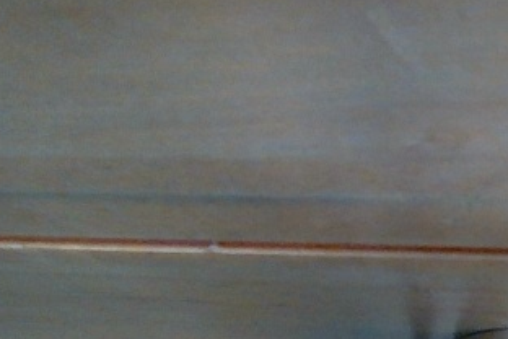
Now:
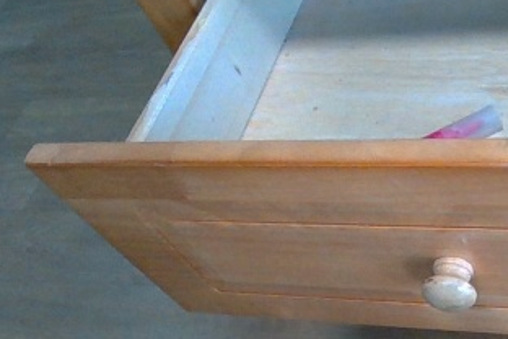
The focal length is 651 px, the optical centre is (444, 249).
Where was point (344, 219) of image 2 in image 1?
out of view
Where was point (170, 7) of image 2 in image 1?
out of view
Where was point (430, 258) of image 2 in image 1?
out of view
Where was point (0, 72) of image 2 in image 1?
out of view
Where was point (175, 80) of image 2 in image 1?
out of view
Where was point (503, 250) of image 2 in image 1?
out of view
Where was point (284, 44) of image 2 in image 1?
out of view
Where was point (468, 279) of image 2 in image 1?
out of view
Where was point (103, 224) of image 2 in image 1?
out of view
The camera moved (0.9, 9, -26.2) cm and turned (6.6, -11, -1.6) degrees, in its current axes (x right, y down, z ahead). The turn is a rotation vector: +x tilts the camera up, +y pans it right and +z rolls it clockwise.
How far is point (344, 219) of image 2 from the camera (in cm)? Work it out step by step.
Same point in image 1: out of view, so can't triangulate
Estimated depth ≈ 27.7 cm
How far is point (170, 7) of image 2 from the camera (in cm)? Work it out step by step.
Same point in image 1: out of view, so can't triangulate
Estimated depth ≈ 40.8 cm
